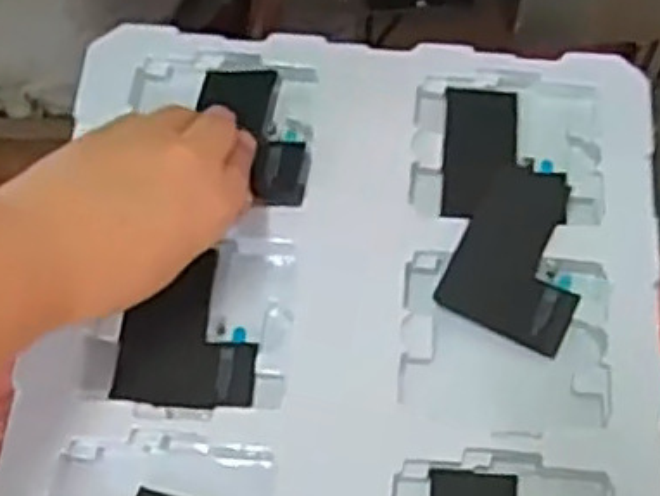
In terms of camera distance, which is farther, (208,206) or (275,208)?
(275,208)

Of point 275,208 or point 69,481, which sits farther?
point 275,208

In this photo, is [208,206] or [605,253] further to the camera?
[605,253]

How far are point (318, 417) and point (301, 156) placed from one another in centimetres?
12.6

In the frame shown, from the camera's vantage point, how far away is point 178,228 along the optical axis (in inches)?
15.00

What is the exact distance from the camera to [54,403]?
0.413 meters

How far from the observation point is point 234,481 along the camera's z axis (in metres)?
0.399

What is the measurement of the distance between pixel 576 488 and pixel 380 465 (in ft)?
0.271

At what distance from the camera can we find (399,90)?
484 mm

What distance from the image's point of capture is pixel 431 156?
18.54 inches

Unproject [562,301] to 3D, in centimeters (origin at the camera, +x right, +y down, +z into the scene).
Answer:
(10.4, 2.4, 42.8)

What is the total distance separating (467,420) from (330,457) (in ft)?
0.202

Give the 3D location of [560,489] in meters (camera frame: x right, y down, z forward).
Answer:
(0.097, 0.101, 0.395)

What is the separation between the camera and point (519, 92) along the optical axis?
0.490 metres

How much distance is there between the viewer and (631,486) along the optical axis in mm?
386

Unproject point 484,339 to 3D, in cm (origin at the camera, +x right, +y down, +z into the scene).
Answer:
(7.0, 4.1, 43.1)

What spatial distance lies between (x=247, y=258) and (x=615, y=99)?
7.74 inches

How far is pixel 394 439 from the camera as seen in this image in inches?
15.83

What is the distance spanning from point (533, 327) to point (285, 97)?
0.167 meters

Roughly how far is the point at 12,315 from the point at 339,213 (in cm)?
16.8

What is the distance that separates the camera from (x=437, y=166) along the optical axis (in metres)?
0.470
